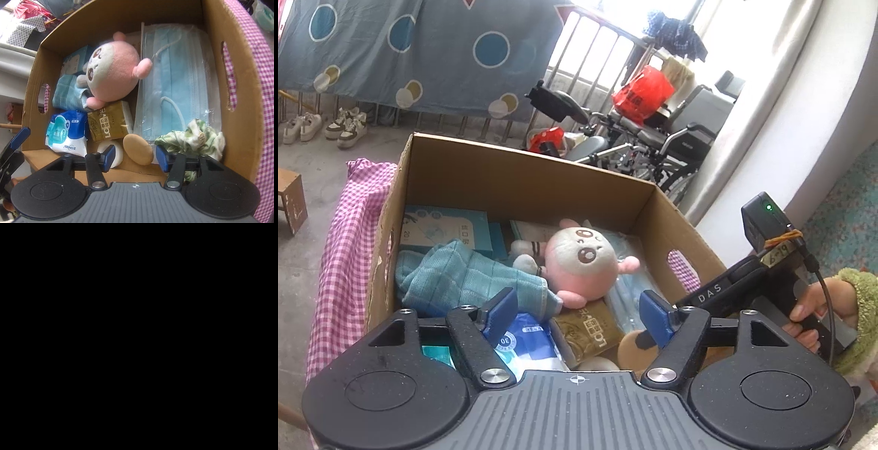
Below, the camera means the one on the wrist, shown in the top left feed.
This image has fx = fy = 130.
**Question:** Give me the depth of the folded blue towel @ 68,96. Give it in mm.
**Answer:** It's 245 millimeters away.

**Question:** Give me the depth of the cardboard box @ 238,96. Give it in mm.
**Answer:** It's 83 millimeters away.

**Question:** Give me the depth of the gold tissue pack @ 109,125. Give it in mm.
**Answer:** It's 189 millimeters away.

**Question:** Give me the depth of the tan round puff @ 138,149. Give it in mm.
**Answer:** It's 168 millimeters away.

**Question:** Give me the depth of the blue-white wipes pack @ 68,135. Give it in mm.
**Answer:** It's 217 millimeters away.

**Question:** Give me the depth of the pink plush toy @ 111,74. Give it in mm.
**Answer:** It's 150 millimeters away.

